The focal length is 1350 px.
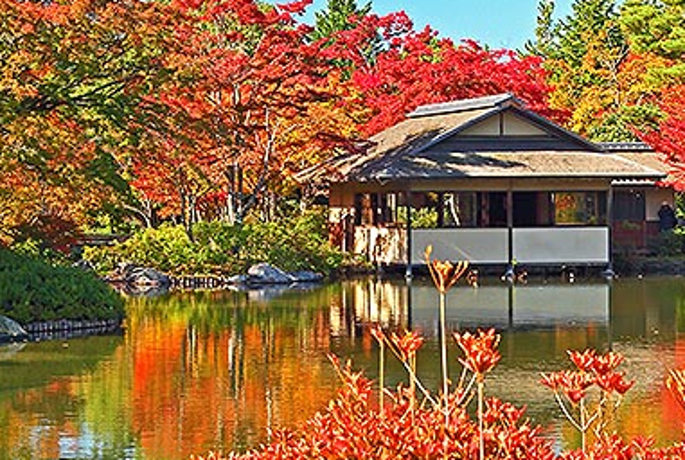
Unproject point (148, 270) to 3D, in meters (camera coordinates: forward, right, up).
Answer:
(26.35, -3.80, -0.80)

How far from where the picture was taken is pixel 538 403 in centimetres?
1223

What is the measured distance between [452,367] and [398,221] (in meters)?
14.9

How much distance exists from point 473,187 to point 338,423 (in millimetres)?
23428

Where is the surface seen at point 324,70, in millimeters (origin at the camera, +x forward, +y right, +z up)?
(29325, -389, 3453)

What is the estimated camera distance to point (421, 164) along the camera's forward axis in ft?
90.3

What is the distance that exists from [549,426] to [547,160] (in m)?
17.9

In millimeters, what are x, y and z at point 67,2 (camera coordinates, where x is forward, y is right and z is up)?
(18525, -3820, 3164)

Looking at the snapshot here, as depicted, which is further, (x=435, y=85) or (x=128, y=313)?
(x=435, y=85)

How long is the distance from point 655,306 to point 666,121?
11088 millimetres

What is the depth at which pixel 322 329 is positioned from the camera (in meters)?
18.5

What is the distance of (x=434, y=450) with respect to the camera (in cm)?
454

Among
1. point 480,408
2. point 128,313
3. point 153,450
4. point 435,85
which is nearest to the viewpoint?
point 480,408

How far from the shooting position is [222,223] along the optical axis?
2835 centimetres

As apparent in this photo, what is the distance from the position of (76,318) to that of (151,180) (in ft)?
38.5

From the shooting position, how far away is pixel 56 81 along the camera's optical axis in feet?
60.4

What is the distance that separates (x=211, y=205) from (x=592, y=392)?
67.6 feet

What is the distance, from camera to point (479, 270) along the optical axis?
93.0ft

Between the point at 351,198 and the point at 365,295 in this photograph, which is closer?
the point at 365,295

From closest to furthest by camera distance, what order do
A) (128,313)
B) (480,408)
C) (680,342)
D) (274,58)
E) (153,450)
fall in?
(480,408) < (153,450) < (680,342) < (128,313) < (274,58)

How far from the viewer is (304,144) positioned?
2951 centimetres

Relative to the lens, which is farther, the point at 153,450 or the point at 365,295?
the point at 365,295

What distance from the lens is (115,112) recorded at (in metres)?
19.2
